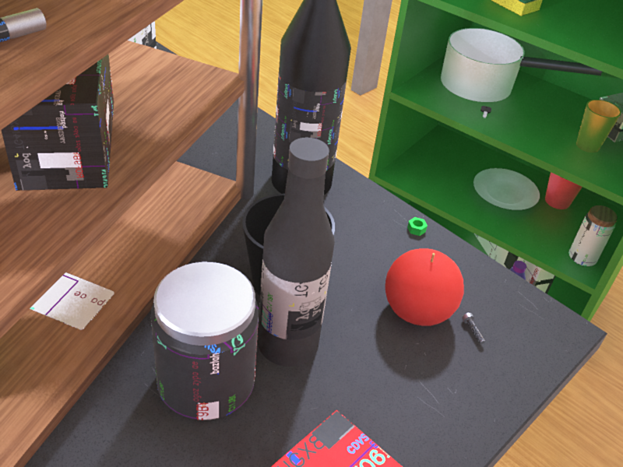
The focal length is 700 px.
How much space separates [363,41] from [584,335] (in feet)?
5.91

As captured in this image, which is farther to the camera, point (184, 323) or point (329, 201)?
point (329, 201)

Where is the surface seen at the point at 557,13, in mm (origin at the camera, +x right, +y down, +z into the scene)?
(487, -435, 1389)

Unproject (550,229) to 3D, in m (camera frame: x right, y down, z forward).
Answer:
(0.556, -0.010, 1.639)

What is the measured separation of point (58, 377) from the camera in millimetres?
617

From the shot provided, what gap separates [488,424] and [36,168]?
450mm

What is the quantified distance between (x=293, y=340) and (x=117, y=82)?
0.32 metres

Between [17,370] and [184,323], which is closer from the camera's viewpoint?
[184,323]

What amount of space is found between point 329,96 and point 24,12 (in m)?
0.36

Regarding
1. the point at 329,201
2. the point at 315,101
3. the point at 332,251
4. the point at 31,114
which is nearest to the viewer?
the point at 31,114

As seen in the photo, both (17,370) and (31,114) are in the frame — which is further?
(17,370)

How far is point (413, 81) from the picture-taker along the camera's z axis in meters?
1.61

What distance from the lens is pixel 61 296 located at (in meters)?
0.69

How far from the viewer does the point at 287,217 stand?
0.56 meters

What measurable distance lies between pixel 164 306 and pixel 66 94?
0.18 metres

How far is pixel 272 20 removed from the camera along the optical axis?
286.2cm

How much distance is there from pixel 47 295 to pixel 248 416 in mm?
234

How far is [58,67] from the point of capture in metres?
0.45

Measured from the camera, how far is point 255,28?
0.70 m

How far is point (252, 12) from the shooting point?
68.4 cm

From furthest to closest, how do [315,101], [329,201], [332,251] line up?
[329,201] > [315,101] > [332,251]

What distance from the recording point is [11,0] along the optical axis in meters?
0.51

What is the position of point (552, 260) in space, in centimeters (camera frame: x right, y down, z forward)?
(53.5, 6.0, 156.0)
